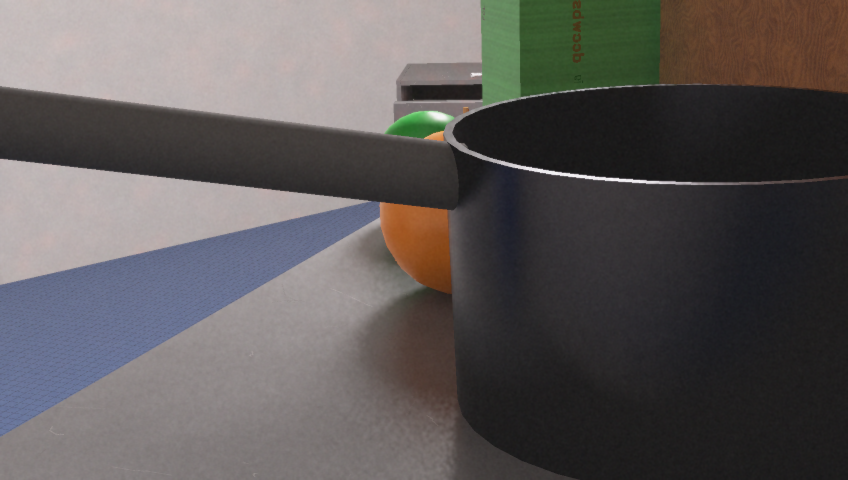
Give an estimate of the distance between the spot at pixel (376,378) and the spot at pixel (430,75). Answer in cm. Around 148.2 cm.
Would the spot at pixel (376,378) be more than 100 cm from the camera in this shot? No
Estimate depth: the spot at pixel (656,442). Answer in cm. Around 41.2 cm.
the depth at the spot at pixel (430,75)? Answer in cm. Its depth is about 196.9 cm.
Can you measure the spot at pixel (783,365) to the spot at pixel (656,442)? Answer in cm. That's roughly 4.3 cm.
